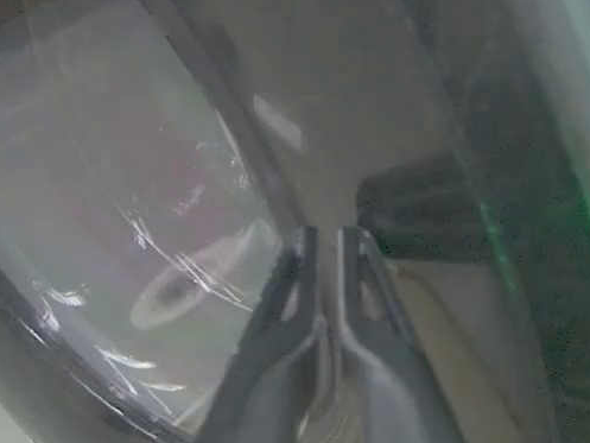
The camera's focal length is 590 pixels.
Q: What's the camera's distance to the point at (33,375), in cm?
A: 39.0 centimetres
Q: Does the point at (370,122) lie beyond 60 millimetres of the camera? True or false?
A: true
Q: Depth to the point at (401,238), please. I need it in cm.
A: 10.5 centimetres
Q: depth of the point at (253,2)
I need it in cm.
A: 10.0 centimetres
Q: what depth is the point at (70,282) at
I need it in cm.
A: 36.9 centimetres
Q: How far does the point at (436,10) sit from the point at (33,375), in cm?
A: 38.7 centimetres
